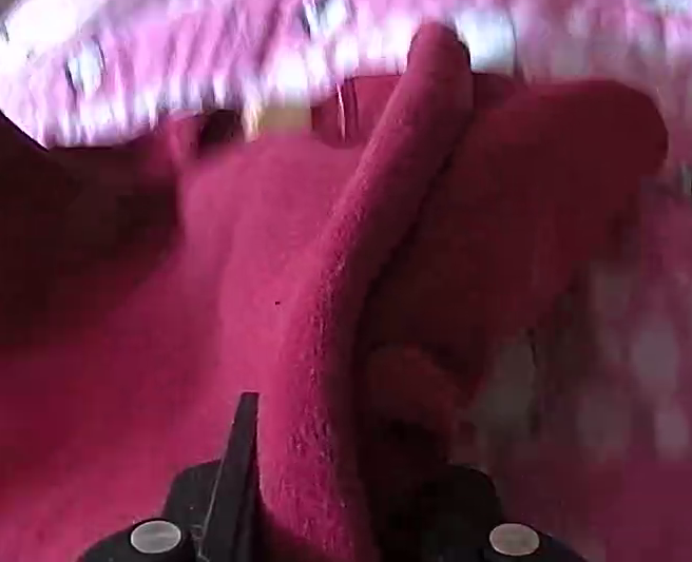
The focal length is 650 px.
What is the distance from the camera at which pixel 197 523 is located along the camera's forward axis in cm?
7.8

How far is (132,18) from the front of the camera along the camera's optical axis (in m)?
0.458

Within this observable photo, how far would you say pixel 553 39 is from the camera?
251 mm

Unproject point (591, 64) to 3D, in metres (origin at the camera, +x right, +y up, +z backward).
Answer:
(0.101, 0.087, -0.241)

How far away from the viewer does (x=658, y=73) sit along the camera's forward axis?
24.2cm

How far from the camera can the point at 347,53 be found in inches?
12.43

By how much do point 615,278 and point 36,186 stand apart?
27.4cm

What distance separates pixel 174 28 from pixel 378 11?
155 millimetres

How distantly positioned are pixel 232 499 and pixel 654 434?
0.150m

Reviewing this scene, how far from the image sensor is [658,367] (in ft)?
0.619

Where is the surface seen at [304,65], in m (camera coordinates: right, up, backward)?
(-0.022, 0.116, -0.336)

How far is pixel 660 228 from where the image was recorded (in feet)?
0.677

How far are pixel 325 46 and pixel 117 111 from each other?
6.27 inches

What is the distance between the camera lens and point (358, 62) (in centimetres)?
30.7

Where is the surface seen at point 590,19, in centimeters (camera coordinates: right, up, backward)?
(11.4, 12.0, -26.8)

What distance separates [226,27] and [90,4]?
185 millimetres

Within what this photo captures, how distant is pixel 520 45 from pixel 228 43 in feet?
0.651

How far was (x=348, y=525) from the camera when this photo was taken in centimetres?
7.6
